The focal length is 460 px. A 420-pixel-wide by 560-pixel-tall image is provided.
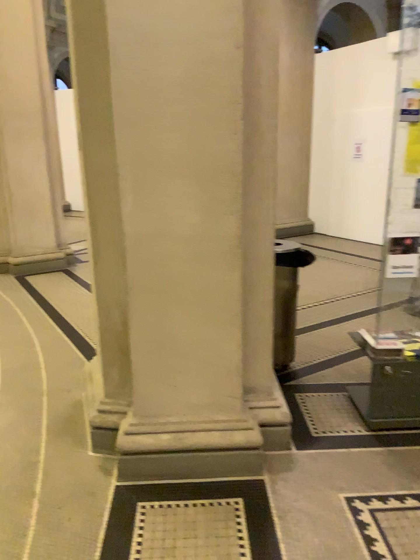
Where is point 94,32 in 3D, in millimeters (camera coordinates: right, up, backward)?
(-489, 1025, -1971)

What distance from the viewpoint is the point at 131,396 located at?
7.39 feet

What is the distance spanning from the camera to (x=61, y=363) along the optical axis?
345 cm

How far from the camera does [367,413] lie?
260 cm

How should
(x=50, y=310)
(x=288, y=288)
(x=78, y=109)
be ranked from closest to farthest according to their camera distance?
(x=78, y=109) → (x=288, y=288) → (x=50, y=310)

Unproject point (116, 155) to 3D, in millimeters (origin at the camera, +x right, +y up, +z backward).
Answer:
(-402, 512, -2002)

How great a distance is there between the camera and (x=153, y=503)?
2.08m

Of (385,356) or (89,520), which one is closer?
(89,520)

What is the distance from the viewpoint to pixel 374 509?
203cm

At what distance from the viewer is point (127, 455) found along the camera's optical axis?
7.29 feet

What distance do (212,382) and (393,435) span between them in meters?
1.08

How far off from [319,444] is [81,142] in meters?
1.96

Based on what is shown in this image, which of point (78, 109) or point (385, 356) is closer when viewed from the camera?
point (78, 109)

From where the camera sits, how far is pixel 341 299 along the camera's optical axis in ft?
15.8

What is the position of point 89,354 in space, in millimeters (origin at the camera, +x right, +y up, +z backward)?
(-939, -633, -3646)

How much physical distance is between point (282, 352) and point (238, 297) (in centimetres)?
148

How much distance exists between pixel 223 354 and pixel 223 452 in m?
0.48

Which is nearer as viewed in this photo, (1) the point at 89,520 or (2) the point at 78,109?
(1) the point at 89,520

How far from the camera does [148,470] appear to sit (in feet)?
7.28

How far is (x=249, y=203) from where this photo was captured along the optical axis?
214 cm

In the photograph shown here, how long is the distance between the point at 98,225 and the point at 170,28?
93 cm

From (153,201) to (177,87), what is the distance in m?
0.47

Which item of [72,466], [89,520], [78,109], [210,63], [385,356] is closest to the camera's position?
[210,63]
